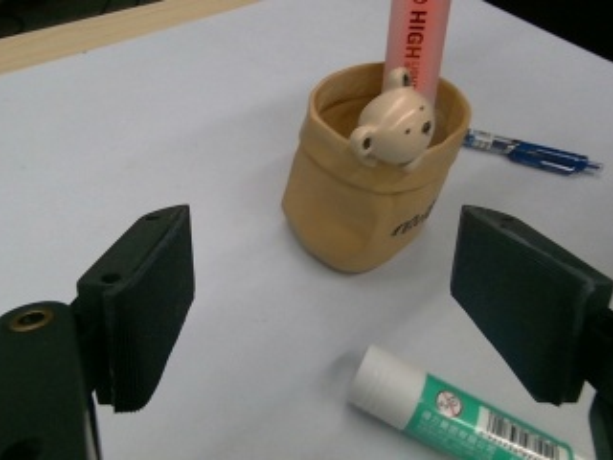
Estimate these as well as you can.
So is the holder near (370, 192) further from the camera than 10 inches, would you say?
Answer:
nope
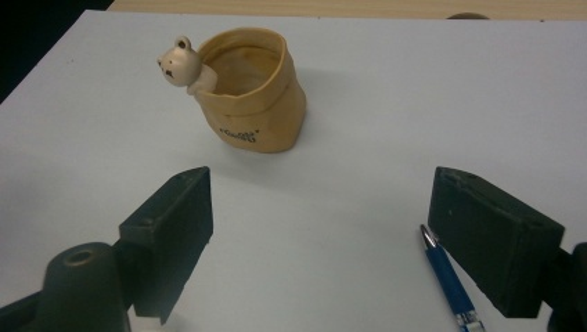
So is the cup near (252, 93) further from the camera than 15 inches, would you say?
Answer:
nope
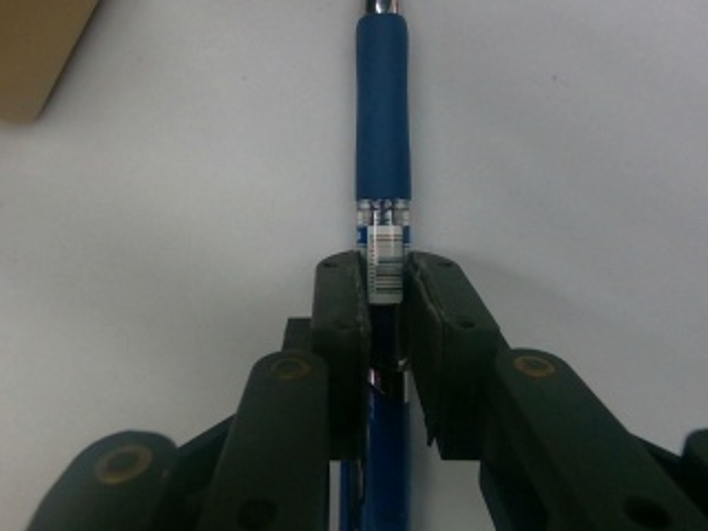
So is the blue pen near (379, 122) further from the camera than 8 inches, would you say?
Answer:
nope
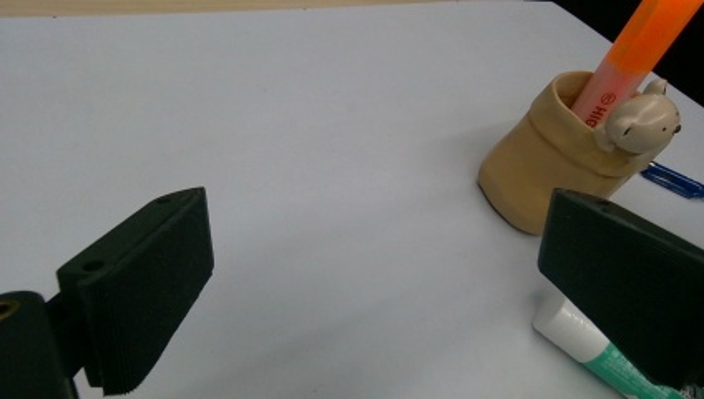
So is the beige holder near (550, 167) further from the camera than 6 inches, would you say?
Answer:
yep
